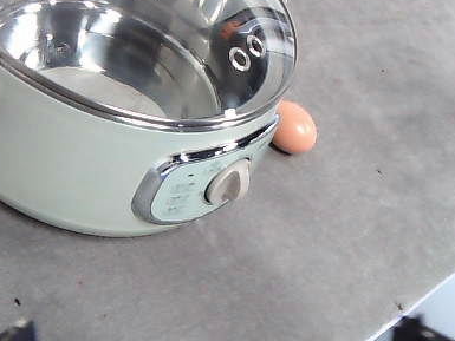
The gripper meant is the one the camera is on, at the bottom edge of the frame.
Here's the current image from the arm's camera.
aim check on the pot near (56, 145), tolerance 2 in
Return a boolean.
false
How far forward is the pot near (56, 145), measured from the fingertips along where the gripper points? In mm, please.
That'd be 185 mm.
